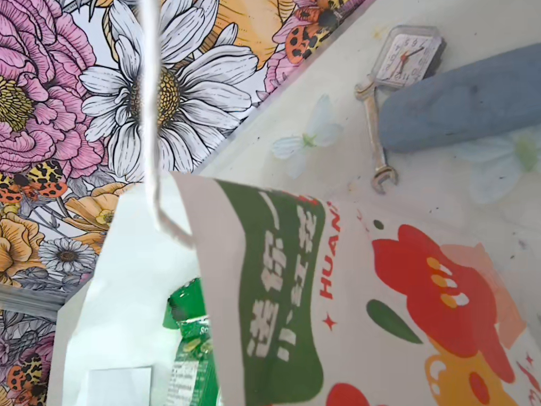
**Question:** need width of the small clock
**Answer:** 60 millimeters.

